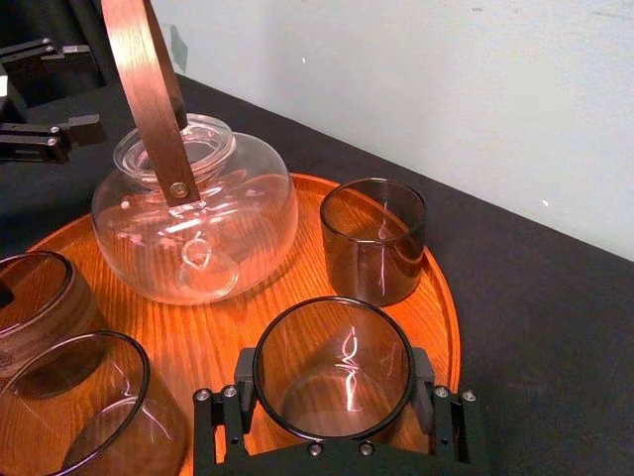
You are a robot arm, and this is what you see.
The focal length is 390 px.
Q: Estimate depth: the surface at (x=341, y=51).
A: The camera is 39.5 centimeters from the surface at (x=341, y=51).
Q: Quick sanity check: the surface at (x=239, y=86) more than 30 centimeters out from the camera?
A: yes
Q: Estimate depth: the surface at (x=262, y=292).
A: I'd estimate 27.4 centimeters.
